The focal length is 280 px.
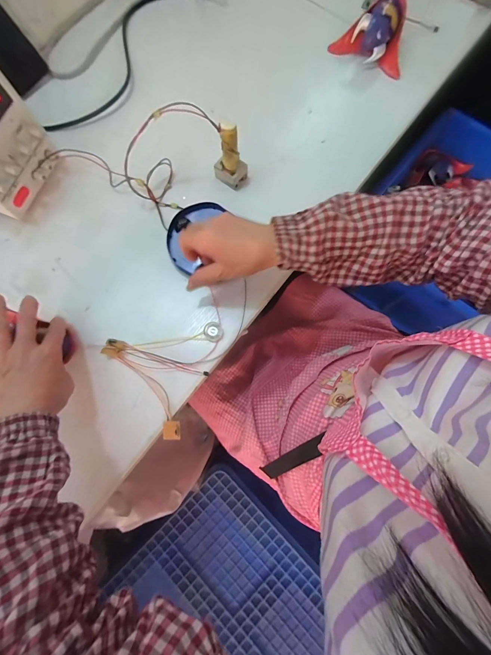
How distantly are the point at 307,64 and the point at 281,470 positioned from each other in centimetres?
69.3

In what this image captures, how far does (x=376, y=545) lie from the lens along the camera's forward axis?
174 mm

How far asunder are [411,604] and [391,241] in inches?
11.55

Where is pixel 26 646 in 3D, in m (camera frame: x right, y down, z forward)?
(-0.131, 0.191, 0.166)

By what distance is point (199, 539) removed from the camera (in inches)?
25.88

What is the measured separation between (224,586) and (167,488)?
0.28 meters

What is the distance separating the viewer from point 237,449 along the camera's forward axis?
20.91 inches

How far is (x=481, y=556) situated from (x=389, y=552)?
0.157 feet

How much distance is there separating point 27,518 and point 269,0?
2.809 ft

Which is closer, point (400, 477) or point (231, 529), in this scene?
point (400, 477)

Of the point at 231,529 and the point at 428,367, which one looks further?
the point at 231,529

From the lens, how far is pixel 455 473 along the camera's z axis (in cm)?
17.8

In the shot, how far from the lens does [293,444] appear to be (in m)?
0.43

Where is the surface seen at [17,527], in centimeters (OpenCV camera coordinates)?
(-17.3, 15.1, 21.2)

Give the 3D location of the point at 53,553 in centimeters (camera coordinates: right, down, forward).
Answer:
(-14.0, 16.5, 20.4)

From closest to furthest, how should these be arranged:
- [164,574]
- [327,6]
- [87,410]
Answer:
[87,410], [327,6], [164,574]

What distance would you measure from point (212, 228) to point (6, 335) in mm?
253

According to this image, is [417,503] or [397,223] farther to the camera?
[397,223]

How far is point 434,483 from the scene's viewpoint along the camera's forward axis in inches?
7.00

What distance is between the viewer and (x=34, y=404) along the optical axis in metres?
0.28

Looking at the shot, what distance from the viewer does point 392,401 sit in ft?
0.89

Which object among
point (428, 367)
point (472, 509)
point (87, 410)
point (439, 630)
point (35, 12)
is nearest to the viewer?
point (439, 630)

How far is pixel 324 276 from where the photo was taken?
1.110 feet
